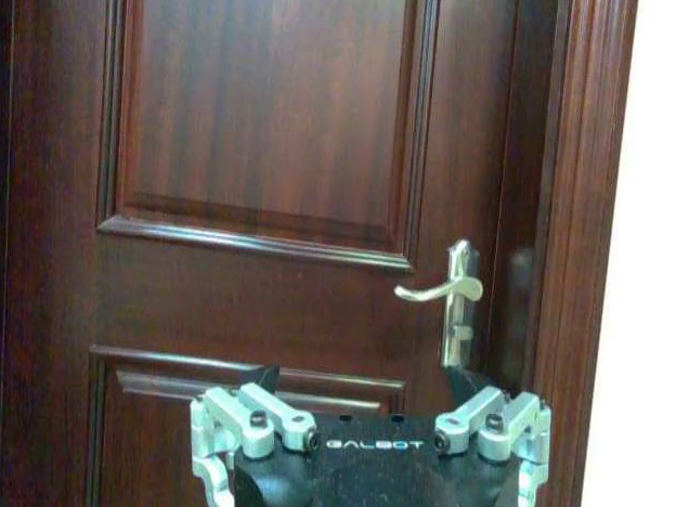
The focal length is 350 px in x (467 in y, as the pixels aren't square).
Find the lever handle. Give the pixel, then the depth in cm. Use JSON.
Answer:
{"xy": [444, 291], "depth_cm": 46.8}

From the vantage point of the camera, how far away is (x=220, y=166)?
49.6cm

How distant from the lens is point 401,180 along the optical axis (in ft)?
1.641

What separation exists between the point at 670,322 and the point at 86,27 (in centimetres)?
80.1

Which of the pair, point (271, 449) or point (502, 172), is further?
point (502, 172)

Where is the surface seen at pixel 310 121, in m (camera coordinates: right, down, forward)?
(-0.038, -0.138, 0.497)

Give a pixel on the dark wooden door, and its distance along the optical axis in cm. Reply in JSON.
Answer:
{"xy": [267, 156], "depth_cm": 49.7}

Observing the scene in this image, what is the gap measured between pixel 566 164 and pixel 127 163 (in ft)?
1.832

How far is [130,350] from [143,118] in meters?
0.243

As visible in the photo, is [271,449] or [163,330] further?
[163,330]

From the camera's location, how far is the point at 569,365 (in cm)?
39.1

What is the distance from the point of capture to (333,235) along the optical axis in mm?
502

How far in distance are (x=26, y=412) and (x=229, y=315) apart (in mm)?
297

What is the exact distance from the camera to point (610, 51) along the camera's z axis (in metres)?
0.384

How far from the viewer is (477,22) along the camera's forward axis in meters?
0.493

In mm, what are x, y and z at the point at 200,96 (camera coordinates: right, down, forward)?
(-189, -162, 493)

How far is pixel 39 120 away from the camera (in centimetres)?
48.5

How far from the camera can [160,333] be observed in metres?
0.501

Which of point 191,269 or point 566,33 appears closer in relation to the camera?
point 566,33
